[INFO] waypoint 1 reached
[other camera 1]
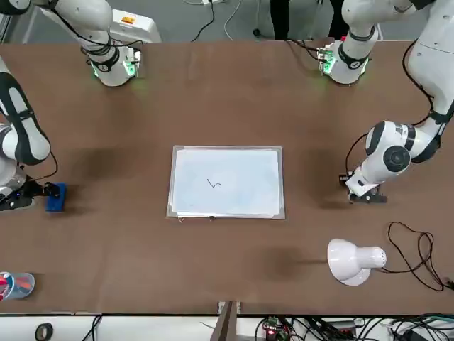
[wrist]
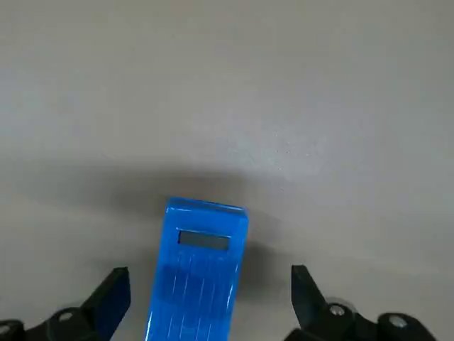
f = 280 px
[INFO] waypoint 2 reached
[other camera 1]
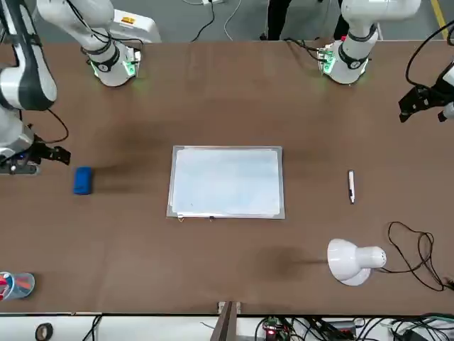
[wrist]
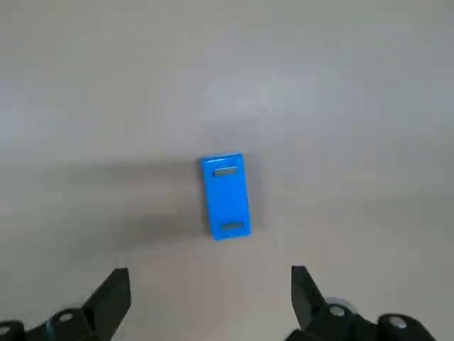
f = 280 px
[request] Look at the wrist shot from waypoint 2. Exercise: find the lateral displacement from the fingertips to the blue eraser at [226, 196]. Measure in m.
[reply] 0.006 m right
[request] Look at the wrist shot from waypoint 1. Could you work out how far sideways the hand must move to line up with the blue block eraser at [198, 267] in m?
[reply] 0.009 m left
